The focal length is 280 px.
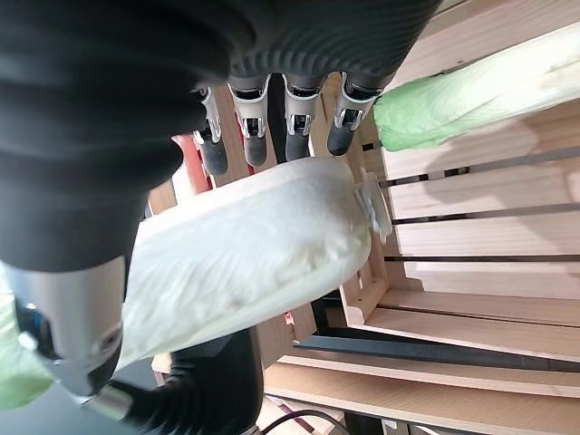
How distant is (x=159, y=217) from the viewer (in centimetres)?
13.5

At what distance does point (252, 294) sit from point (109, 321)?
5.5cm

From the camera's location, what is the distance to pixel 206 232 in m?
0.128

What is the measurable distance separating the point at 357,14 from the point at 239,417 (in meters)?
0.233

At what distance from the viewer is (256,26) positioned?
59 mm

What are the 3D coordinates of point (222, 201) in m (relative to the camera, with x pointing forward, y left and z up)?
(0.132, 0.025, 0.013)

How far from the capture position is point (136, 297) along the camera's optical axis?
5.05 inches

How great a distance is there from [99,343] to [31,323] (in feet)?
0.059

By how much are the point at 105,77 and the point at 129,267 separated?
5.1cm

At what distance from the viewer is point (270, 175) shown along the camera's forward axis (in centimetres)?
13.0

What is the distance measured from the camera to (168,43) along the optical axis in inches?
1.85

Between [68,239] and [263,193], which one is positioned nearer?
[68,239]

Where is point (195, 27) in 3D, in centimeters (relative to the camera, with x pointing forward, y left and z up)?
(4.9, 1.4, 3.5)

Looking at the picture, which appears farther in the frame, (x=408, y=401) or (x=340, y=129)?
(x=408, y=401)

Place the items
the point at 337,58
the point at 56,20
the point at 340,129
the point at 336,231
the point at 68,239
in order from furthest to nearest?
the point at 340,129 > the point at 336,231 > the point at 337,58 > the point at 68,239 > the point at 56,20

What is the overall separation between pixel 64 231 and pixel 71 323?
3.2 centimetres

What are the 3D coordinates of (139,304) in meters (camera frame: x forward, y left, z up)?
(0.129, 0.061, -0.033)

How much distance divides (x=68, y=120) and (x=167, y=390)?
20.5 centimetres

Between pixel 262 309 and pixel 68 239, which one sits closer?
pixel 68 239

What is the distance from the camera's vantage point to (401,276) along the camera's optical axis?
56.7 centimetres

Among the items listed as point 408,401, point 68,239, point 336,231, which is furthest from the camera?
point 408,401

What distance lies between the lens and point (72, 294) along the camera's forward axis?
0.225 feet

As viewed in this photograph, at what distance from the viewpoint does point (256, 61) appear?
76mm
